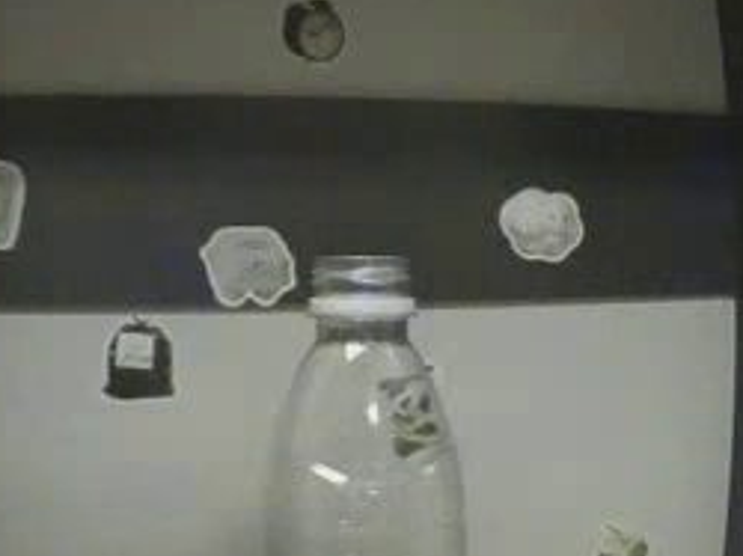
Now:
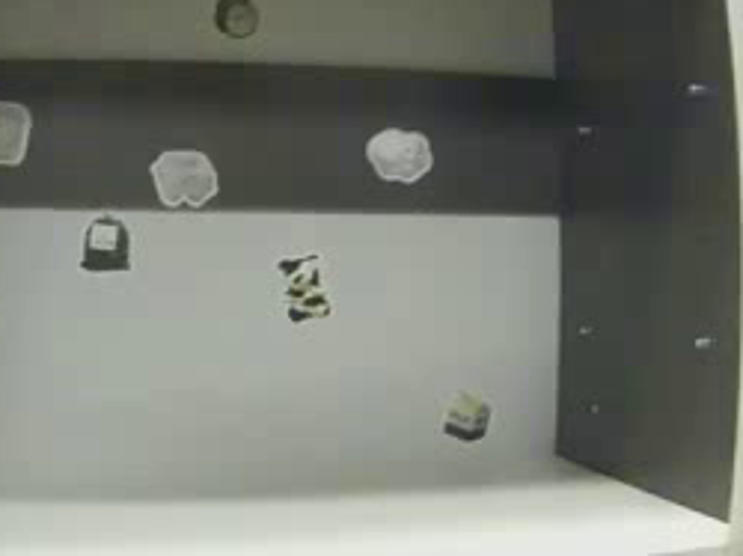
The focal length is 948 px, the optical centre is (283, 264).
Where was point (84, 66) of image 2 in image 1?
[102, 106]
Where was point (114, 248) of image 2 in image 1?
[150, 365]
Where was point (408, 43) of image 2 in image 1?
[544, 68]
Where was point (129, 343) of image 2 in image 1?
[173, 491]
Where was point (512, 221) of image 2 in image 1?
[677, 307]
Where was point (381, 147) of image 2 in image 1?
[518, 214]
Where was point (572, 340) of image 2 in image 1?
out of view
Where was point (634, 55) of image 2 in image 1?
out of view
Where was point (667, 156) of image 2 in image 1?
out of view
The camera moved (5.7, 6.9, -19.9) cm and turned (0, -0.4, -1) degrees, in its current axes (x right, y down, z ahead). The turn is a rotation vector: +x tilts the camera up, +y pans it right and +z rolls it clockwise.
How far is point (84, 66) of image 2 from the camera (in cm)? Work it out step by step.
Same point in image 1: (102, 106)
Lens distortion: too large to triangulate
Estimated depth ≈ 66.1 cm
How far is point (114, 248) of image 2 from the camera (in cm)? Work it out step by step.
Same point in image 1: (150, 365)
Lens distortion: too large to triangulate
Estimated depth ≈ 66.1 cm
